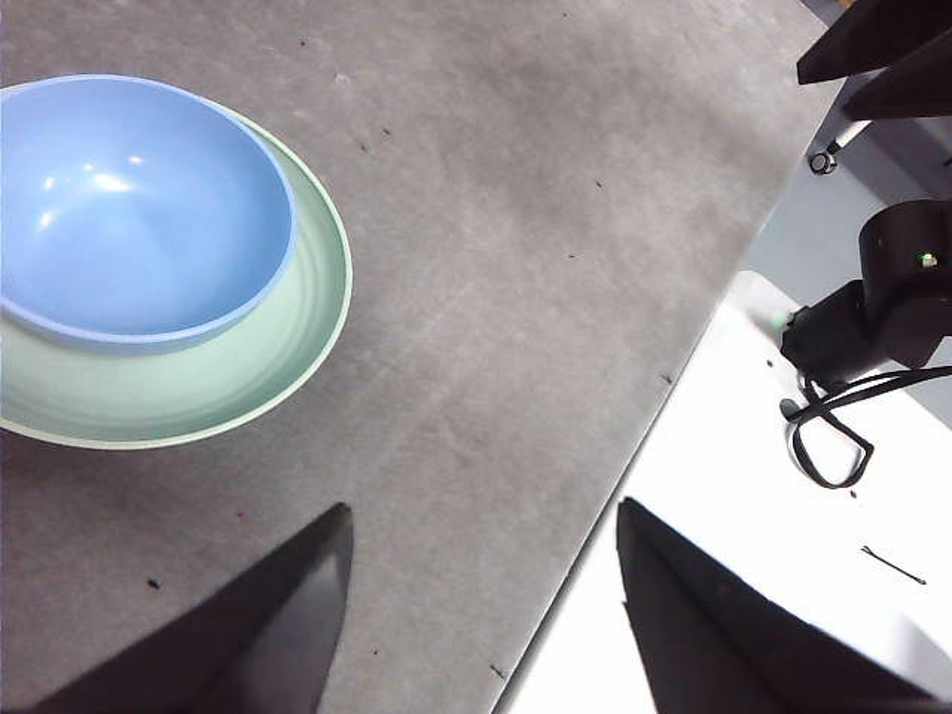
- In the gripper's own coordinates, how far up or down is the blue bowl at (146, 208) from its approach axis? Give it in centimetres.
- 2.7 centimetres up.
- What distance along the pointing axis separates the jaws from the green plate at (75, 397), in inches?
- 5.2 inches.
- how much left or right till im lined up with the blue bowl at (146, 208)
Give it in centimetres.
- 15.5 centimetres left.
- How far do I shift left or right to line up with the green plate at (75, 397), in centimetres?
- 15.9 centimetres left.
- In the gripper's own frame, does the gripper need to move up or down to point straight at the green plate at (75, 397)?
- Down.
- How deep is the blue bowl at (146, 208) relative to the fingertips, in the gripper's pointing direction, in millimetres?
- 206 millimetres.
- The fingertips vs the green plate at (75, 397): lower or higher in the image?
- Lower.
